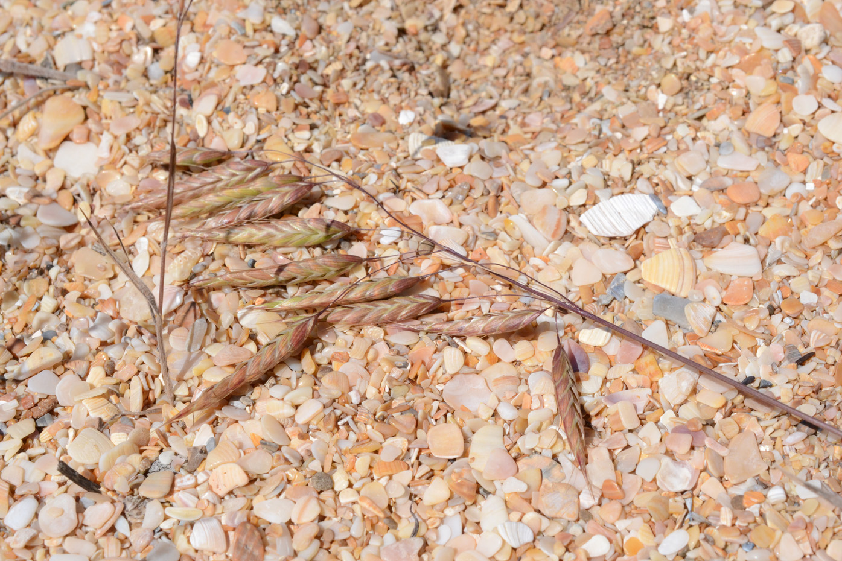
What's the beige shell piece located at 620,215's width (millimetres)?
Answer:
About 6 millimeters.
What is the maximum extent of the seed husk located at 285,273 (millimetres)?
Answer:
About 24 millimeters.
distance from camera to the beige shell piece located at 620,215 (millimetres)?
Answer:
About 128 millimeters.
